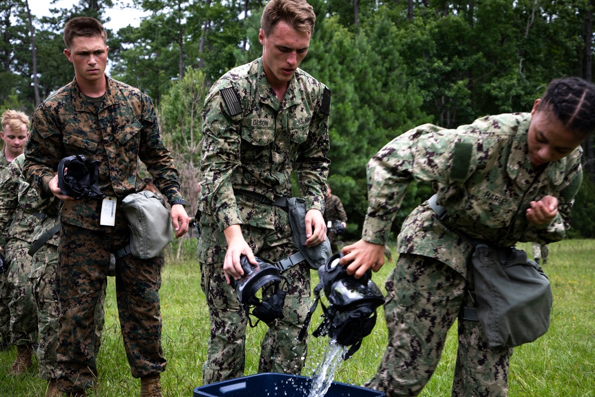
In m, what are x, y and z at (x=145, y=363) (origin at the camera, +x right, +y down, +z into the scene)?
(-1.03, 1.12, 4.23)

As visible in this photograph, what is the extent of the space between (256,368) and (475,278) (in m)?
2.51

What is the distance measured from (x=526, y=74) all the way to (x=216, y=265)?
33.2m

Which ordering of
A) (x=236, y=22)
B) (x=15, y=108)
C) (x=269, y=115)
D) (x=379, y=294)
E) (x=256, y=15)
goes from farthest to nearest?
(x=236, y=22) → (x=15, y=108) → (x=256, y=15) → (x=269, y=115) → (x=379, y=294)

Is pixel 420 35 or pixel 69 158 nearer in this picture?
pixel 69 158

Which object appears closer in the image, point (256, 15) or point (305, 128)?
point (305, 128)

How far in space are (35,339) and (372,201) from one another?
420 cm

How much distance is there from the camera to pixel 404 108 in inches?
1021

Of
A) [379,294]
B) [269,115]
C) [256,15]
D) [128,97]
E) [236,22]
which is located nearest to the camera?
[379,294]

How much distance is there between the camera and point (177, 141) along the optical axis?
15.7 meters

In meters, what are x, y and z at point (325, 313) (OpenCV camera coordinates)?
(0.13, 0.51, 2.80)

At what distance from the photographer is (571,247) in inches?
806

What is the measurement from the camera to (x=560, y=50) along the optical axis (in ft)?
116

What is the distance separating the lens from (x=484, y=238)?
318 cm

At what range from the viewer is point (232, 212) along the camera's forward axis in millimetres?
3309

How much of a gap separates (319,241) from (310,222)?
0.12m

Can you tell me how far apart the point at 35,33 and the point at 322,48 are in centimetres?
3027

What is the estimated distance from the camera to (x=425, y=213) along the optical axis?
3322mm

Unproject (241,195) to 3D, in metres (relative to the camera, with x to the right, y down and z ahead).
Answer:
(-0.32, -0.02, 3.58)

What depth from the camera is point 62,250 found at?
4.01 m

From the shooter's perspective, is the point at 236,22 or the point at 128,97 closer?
the point at 128,97

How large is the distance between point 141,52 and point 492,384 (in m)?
39.9

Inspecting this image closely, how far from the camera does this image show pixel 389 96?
25.0 m
